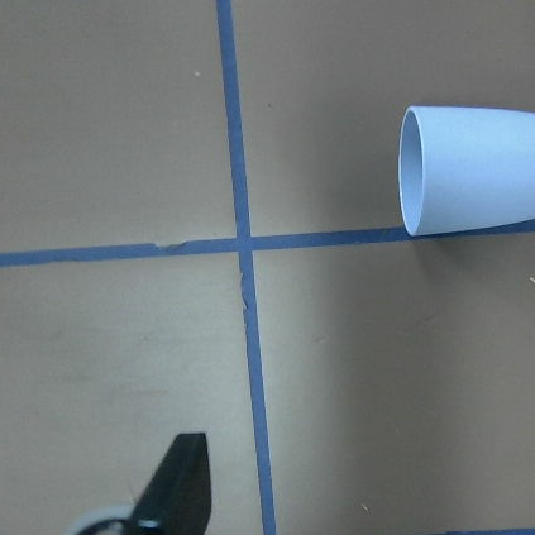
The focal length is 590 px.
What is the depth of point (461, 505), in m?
0.455
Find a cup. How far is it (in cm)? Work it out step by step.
Location: (477, 167)
Opposite edges: (494, 109), (494, 225)
Apparent span = 225 - 109 = 116 px
True span ≈ 6.9 cm
Distance = focal length · true span / apparent span = 590 · 6.9 / 116 = 35.1 cm
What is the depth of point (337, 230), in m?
0.417
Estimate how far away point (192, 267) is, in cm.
42.2
